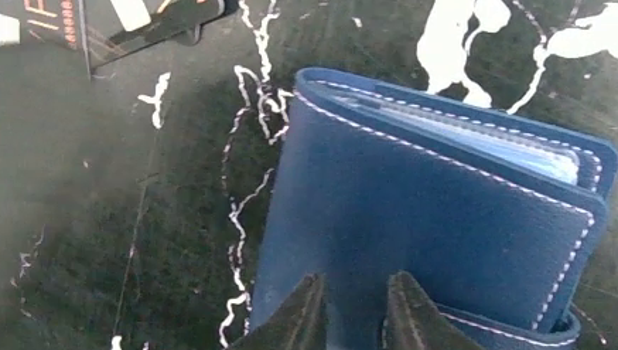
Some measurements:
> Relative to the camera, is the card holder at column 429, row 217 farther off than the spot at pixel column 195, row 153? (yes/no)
no
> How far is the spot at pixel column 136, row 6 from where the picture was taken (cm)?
~16.4 centimetres
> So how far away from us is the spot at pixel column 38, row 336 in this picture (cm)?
~22.7 centimetres
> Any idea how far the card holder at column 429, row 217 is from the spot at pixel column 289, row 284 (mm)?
~42 millimetres
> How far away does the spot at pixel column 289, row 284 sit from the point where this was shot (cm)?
~15.2 centimetres
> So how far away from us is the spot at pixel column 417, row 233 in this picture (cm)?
~13.1 centimetres
